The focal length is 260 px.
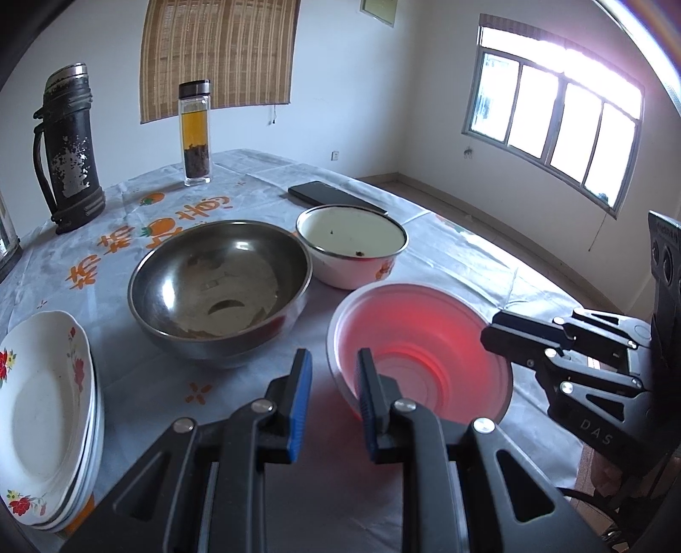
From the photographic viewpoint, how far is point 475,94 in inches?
79.64

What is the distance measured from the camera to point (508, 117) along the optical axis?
1.948m

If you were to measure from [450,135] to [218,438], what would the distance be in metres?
3.442

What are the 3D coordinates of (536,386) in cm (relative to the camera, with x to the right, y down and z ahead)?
(18.9, 8.8, 17.4)

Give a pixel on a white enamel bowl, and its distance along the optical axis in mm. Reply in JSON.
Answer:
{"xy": [351, 238], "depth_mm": 293}

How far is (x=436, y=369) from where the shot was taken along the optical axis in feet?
0.557

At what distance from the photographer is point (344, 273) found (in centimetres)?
21.6

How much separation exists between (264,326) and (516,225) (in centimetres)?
326.3

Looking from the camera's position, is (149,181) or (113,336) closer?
(113,336)

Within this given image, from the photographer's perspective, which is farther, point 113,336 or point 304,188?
point 304,188

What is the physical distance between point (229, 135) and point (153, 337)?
1965mm

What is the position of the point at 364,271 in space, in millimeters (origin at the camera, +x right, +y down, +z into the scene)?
(26, -17, 215)

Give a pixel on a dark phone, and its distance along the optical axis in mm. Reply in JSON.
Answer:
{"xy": [332, 196], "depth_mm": 406}

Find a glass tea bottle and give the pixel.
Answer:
(196, 136)

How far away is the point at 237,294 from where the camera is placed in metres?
0.189

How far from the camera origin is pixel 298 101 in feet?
5.726

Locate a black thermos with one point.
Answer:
(70, 149)

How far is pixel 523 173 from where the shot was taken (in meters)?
2.100

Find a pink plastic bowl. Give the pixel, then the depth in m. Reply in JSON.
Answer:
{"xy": [426, 340], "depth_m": 0.174}

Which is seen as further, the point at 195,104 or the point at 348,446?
the point at 195,104

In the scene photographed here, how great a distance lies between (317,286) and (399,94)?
329.0cm

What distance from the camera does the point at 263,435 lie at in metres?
0.070

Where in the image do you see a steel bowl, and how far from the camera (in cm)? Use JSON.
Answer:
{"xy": [221, 281], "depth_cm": 19.0}
